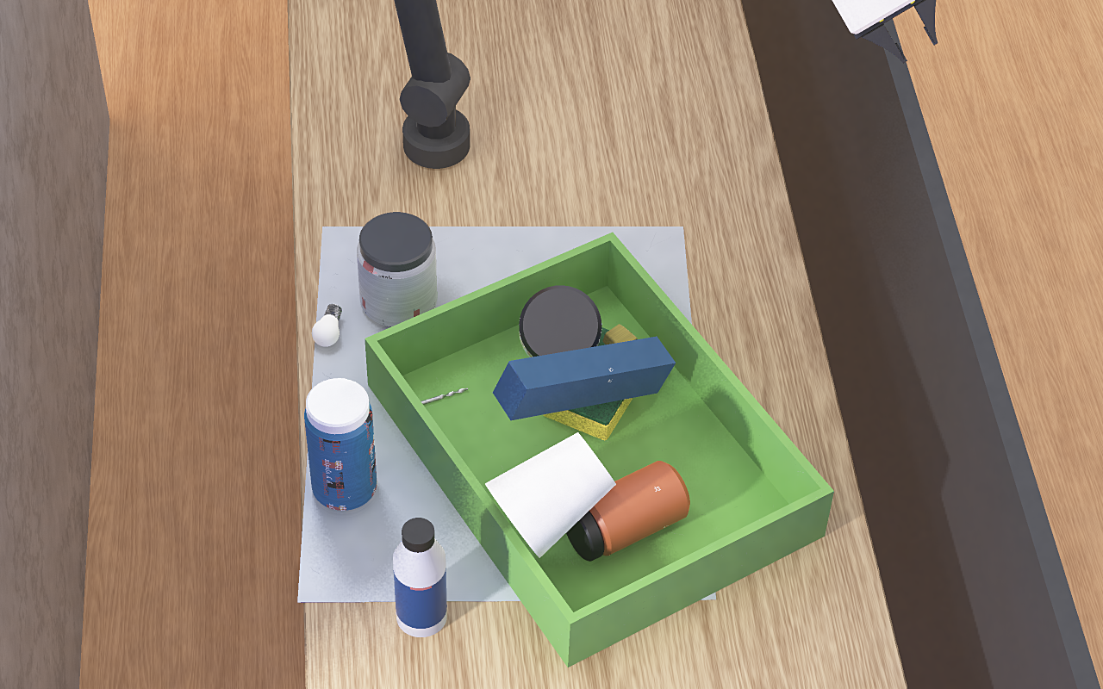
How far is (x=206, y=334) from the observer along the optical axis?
3.37 meters

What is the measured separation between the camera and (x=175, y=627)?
3.01 m

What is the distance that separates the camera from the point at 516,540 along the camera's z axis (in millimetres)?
1984

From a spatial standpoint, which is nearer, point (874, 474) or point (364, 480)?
point (364, 480)

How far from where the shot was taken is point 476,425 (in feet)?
7.10

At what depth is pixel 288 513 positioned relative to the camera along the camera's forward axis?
10.325 ft

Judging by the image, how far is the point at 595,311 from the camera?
2151mm

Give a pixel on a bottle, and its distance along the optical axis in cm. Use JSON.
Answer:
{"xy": [420, 580], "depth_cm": 192.6}

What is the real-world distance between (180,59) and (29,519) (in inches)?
54.64

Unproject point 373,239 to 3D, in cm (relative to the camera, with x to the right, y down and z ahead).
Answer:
(-18.6, -11.0, 219.6)

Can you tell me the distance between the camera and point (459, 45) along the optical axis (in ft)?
8.37

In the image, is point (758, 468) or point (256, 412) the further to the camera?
point (256, 412)

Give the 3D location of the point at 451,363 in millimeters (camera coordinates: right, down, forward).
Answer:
(-105, 20, 2217)

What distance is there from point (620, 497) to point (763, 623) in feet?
0.60

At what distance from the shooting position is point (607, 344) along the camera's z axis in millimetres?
2111

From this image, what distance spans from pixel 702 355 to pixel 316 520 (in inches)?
16.78

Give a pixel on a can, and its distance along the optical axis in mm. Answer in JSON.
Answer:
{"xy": [559, 321], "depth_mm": 2149}

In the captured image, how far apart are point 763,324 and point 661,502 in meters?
0.31

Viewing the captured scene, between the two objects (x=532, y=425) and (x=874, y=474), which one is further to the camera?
(x=874, y=474)
